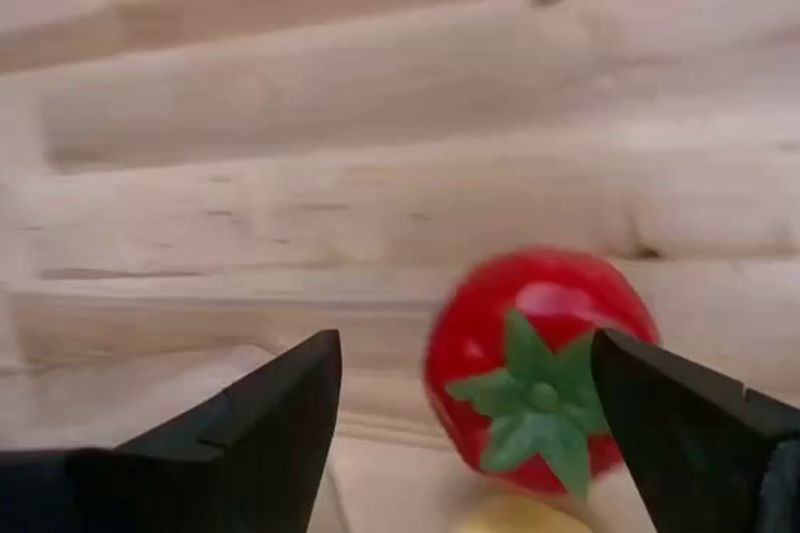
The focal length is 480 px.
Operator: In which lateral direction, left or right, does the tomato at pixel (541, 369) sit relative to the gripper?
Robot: right
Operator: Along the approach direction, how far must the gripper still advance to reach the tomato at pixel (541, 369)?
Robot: 1.5 centimetres
